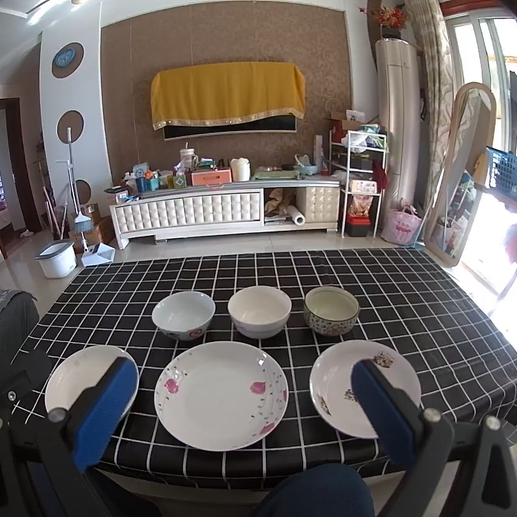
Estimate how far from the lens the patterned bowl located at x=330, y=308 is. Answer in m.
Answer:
About 0.483 metres
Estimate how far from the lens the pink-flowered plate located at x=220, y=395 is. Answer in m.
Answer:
About 0.353 metres
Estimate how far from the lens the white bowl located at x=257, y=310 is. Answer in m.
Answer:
About 0.494 metres
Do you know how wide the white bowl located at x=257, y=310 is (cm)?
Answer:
About 10.8 centimetres
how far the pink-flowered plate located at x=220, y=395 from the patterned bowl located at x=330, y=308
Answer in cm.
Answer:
About 26.9 centimetres
